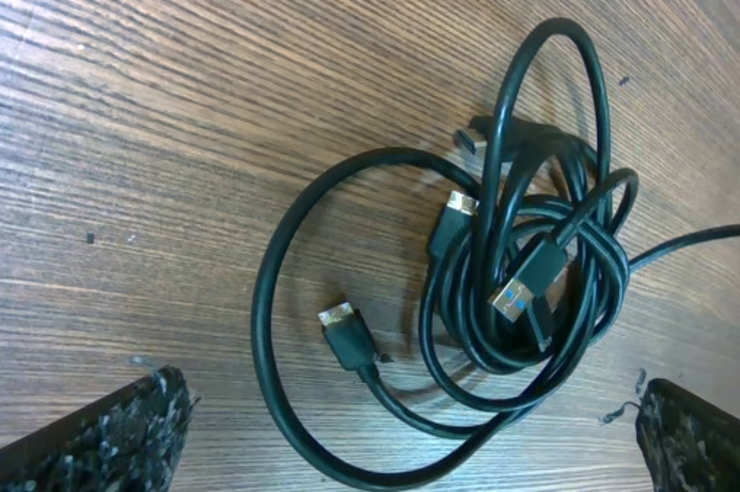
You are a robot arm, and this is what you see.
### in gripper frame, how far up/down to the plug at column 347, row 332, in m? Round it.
0.04 meters down

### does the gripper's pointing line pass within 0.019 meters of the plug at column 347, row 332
No

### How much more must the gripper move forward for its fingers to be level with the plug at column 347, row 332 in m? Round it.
~0.07 meters

